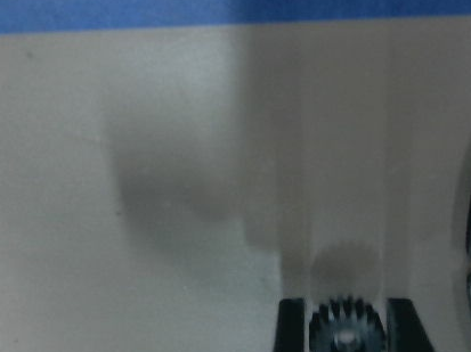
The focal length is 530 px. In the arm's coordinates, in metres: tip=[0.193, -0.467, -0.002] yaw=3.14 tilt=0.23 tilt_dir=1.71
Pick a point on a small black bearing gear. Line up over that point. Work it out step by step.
Small black bearing gear: at (344, 328)
Spot straight below the gripper: (345, 331)
Offset right in the image ≈ -0.001 m
Offset up in the image ≈ 0.008 m
Image right, in the arm's axes = (cos(yaw), sin(yaw)) = (cos(3.14), sin(3.14)) = (-1.000, 0.002)
Image up, in the arm's axes = (-sin(yaw), cos(yaw)) = (-0.002, -1.000)
Move = offset right × image right + offset up × image up = -0.001 × (-1.000, 0.002) + 0.008 × (-0.002, -1.000) = (0.001, -0.008) m
Target = tip + move = (0.193, -0.467) + (0.001, -0.008) = (0.194, -0.475) m
Length of the move = √(0.001² + (-0.008)²) = 0.008 m
Lined up already (within 0.02 m)? 0.008 < 0.02, so yes
